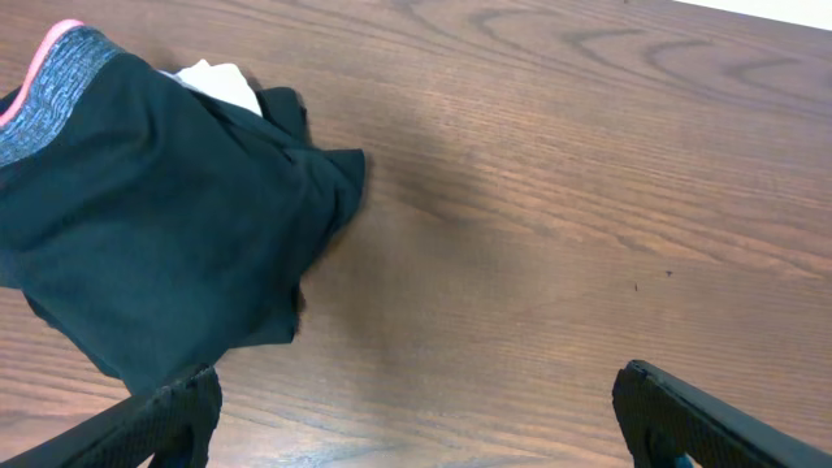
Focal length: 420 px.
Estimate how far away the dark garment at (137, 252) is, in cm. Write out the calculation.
Actual size ≈ 18.6 cm
Edges: (87, 353), (214, 100)
Size in the image = √((214 − 87)² + (353 − 100)²) = 283 px
Distance from the camera = focal length × actual size / size in the image = 420 × 18.6 / 283 = 27.6 cm
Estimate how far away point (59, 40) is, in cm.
26.7
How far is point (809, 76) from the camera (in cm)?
50.1
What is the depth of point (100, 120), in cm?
26.6
